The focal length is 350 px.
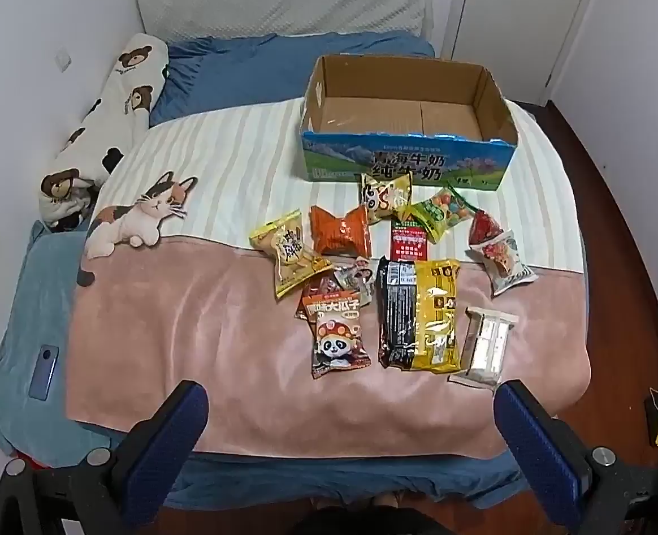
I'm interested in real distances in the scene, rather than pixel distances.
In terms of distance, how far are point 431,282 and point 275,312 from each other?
17.6 cm

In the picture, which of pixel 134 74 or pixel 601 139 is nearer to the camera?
pixel 134 74

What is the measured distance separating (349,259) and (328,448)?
214 millimetres

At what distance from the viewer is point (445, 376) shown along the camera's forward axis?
13.18 inches

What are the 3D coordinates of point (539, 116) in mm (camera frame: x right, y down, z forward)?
(1312, -972, 1748)

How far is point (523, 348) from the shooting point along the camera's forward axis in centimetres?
33.1

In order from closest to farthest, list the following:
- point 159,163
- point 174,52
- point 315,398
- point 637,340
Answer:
point 315,398
point 159,163
point 637,340
point 174,52

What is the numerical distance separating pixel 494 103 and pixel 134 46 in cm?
152.5

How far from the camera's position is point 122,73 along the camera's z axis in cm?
108.6

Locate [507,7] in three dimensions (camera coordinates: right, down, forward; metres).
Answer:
(0.970, -1.481, 1.342)

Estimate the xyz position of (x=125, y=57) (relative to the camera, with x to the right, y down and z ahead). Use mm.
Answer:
(-898, -913, 1111)

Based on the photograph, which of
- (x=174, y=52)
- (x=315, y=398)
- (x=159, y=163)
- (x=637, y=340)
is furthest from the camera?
(x=174, y=52)

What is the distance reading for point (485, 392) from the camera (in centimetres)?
32.3

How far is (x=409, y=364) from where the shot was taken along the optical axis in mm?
341

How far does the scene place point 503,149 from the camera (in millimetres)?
371

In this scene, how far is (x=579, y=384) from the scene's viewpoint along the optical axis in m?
0.306

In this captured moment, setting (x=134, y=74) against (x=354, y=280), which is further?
(x=134, y=74)

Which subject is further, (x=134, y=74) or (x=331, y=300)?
(x=134, y=74)

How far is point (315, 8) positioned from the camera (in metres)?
1.359

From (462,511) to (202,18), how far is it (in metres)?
2.360

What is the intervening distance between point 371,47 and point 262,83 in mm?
498

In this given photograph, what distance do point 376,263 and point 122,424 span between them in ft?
1.216

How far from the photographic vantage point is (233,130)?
0.499m
